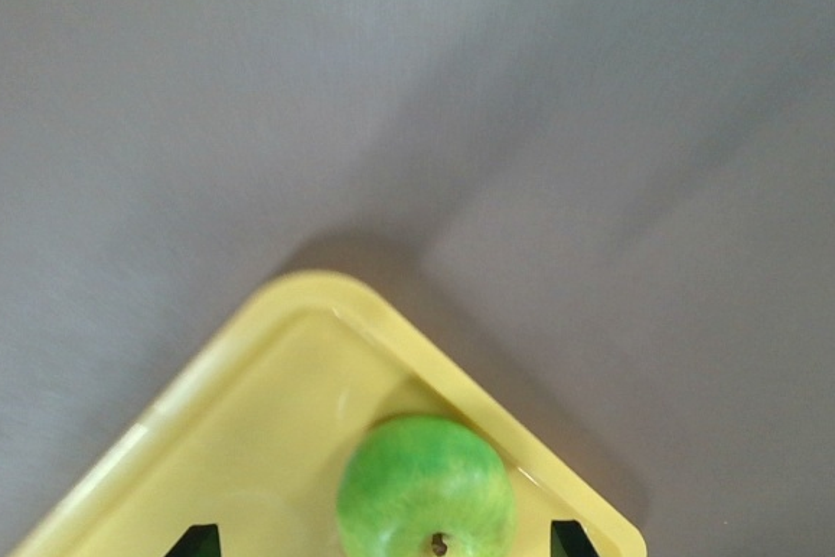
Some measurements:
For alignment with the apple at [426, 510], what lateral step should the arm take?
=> right: 0.5 in
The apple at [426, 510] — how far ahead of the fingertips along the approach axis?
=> 2.4 in
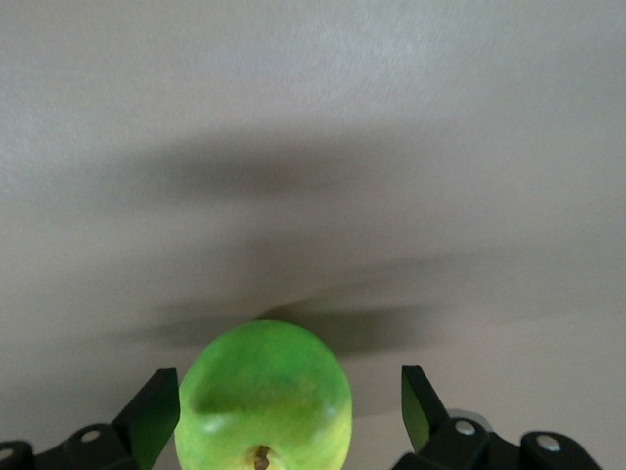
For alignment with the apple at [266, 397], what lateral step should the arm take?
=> left: 0.4 in
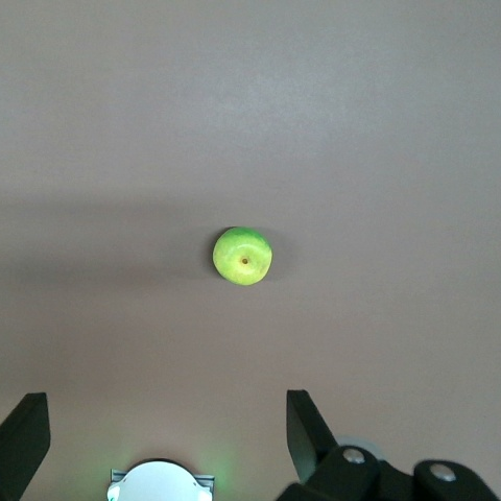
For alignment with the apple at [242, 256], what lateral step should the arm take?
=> right: 3.2 in
